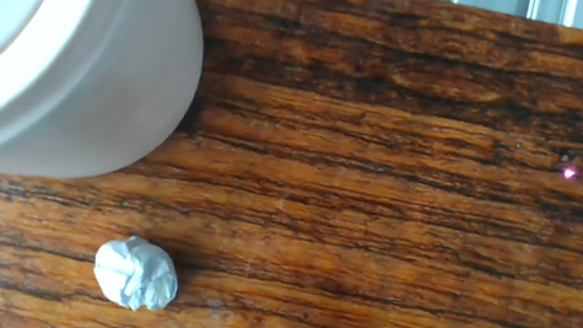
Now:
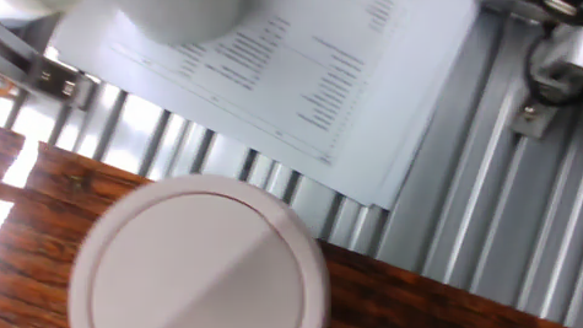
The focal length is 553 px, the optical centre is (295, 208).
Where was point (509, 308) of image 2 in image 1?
[515, 18]
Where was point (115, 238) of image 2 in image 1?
out of view
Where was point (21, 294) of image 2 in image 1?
out of view
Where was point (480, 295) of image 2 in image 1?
[468, 5]
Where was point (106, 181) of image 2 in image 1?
out of view
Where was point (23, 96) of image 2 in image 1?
out of view
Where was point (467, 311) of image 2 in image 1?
[447, 33]
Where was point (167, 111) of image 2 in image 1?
out of view
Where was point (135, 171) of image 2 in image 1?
out of view
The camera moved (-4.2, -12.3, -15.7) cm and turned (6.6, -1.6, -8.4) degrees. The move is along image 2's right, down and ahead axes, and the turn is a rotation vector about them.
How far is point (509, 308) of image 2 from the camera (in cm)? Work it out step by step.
Same point in image 1: (515, 18)
Lens distortion: small
Without the rotation = (515, 18) rotated by (-6.6, 1.6, 8.4) degrees = (547, 119)
Shift in y = 119 - 308 = -189 px
Pixels from centre = 119 - 208 = -89 px
Depth = (focal length * move down - pixels from centre * move ahead) / shift = (553 * (-12.3) - (-89) * (-15.7)) / (-189) = (-6801.9 - 1397.3) / (-189) = -8199.2 / (-189) = 43.4 cm
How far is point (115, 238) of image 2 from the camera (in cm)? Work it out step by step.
Same point in image 1: out of view, so can't triangulate
Estimated depth ~ 28.0 cm
